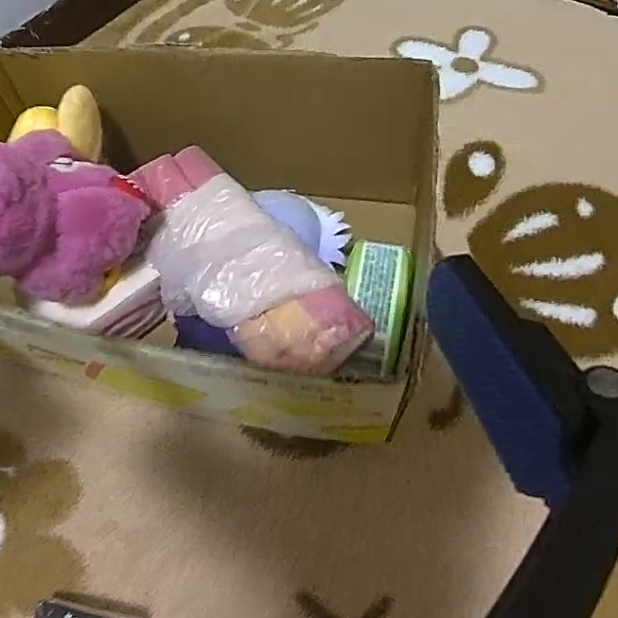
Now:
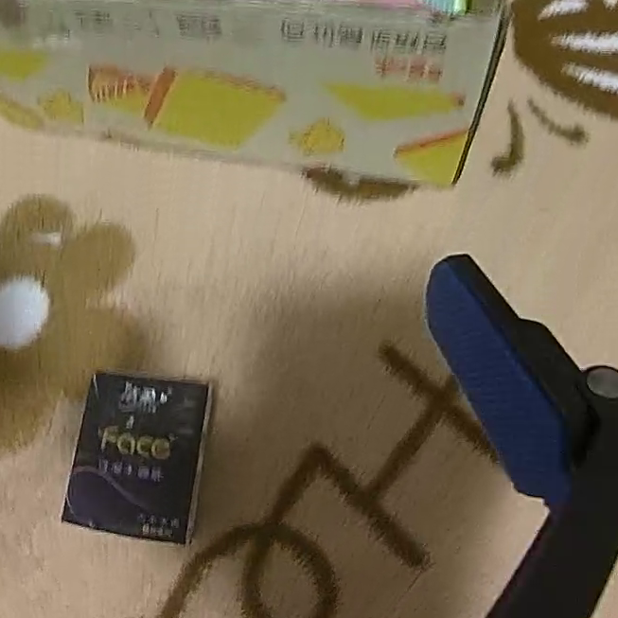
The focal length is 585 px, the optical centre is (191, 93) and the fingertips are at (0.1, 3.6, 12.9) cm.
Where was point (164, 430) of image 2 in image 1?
out of view
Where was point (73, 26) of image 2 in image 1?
[3, 323]
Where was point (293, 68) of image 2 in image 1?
[209, 384]
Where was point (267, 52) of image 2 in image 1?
[182, 375]
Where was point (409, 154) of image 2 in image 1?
[335, 430]
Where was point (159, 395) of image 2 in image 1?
out of view
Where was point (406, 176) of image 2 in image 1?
[337, 438]
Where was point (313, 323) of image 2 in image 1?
[237, 571]
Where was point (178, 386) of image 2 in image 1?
out of view
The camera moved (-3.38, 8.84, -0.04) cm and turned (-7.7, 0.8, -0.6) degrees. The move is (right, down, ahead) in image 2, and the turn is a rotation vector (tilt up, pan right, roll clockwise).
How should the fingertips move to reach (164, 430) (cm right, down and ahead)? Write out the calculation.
Same point in image 1: out of view, so can't triangulate
Estimated depth ≈ 18.4 cm
Right of the camera ≈ -1.0 cm
Down from the camera ≈ 12.1 cm
From the fingertips = (right, down, depth) - fingertips = (-1.0, 12.1, 18.4) - (0.1, 3.6, 12.9) = (-1.1, 8.5, 5.5) cm
Would the fingertips close on that exact spot? no
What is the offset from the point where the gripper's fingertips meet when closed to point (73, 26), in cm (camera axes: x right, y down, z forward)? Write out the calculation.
Same point in image 1: (3, 323)
Lens distortion: too large to triangulate
Estimated depth ≈ 22.5 cm
Right of the camera = (x - centre x) * depth / focal length = (73 - 191) * 22.5 / 585 = -4.5 cm
Down from the camera = (y - centre y) * depth / focal length = (26 - 93) * 22.5 / 585 = -2.6 cm
From the fingertips = (right, down, depth) - fingertips = (-4.5, -2.6, 22.5) - (0.1, 3.6, 12.9) = (-4.6, -6.2, 9.6) cm
Would the fingertips close on that exact spot? no
